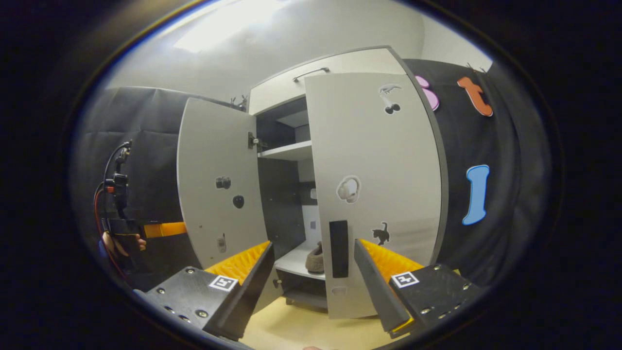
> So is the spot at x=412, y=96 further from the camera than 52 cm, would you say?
no
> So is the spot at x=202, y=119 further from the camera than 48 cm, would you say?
no
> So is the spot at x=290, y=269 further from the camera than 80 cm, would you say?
no
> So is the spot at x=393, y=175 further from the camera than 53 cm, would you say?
no
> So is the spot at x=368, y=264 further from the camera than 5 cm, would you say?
yes
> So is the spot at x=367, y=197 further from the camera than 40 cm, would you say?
no
